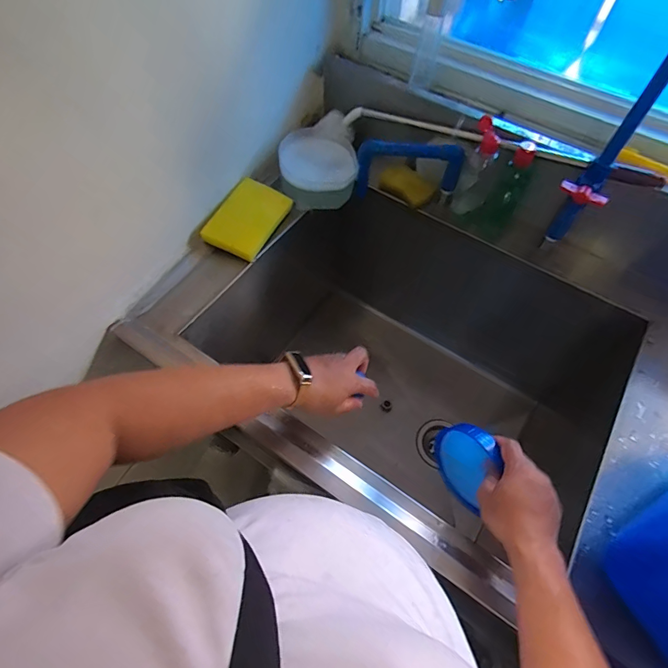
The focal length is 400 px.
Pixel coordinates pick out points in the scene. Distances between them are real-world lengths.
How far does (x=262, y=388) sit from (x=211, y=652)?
0.906 ft

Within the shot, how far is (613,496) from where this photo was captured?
0.520 meters

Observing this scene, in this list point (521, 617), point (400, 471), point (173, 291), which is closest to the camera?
point (521, 617)

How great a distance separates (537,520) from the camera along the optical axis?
415 millimetres

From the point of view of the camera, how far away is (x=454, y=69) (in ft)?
2.336

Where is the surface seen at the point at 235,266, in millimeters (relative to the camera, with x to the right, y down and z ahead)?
(-168, -116, 682)

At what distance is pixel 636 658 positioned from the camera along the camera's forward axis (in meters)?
0.457

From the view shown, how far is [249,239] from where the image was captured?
2.216 ft

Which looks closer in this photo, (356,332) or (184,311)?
(184,311)

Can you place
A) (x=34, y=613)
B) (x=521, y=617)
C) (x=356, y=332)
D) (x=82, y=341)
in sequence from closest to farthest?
1. (x=34, y=613)
2. (x=521, y=617)
3. (x=82, y=341)
4. (x=356, y=332)

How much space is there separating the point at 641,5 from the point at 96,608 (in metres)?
1.006

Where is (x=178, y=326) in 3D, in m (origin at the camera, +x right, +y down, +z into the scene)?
(-0.238, -0.012, 0.609)

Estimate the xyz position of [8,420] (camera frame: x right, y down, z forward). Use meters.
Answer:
(-0.228, 0.061, 0.279)

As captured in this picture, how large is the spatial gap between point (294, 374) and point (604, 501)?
433 mm

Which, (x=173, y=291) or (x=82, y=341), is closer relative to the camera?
(x=82, y=341)

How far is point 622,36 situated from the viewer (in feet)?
2.244

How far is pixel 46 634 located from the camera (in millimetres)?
151

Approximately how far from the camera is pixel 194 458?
45.97 inches

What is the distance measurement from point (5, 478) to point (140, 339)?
0.395m

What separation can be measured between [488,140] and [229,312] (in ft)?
1.655

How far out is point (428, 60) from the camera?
0.700 meters

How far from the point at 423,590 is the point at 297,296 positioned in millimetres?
765

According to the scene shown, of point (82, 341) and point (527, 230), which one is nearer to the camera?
point (82, 341)
